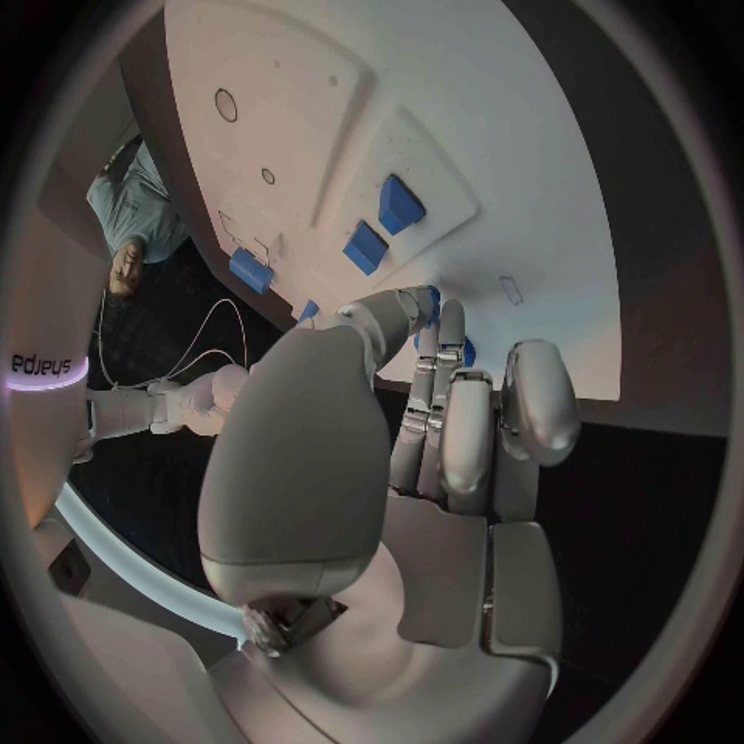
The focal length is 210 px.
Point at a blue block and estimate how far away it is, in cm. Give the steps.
Location: (399, 205)
Edges: (381, 191), (411, 223)
Size in pixels = sqrt((411 - 381)**2 + (223 - 191)**2) = 44 px
Real size ~ 1.8 cm
Distance from the camera = focal length * real size / size in pixels = 210 * 1.8 / 44 = 8.6 cm
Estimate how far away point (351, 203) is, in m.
0.106
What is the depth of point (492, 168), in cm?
6.5
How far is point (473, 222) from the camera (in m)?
0.090
